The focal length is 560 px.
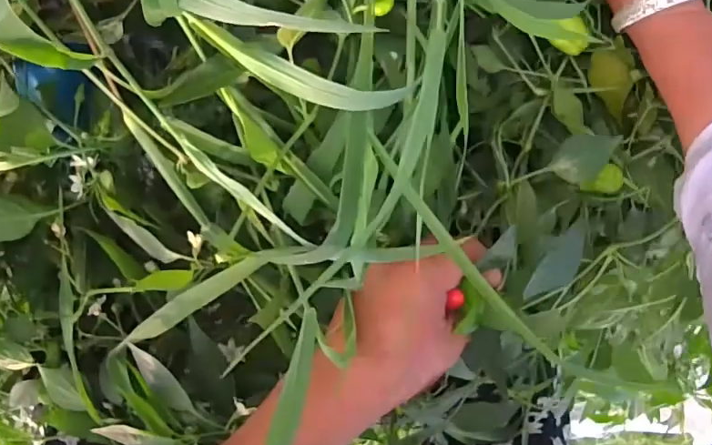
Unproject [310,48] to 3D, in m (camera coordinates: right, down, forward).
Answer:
(-0.023, -0.087, 0.273)

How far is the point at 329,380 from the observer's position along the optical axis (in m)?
0.275

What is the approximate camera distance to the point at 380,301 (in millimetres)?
285

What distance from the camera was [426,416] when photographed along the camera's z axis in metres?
0.348

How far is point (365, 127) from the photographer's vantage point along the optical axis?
0.764 feet

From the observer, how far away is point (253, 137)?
10.00 inches

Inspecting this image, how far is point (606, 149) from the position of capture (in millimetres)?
300

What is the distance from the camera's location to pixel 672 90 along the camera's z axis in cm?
27.2

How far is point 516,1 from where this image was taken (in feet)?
0.962

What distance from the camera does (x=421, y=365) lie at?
287 mm
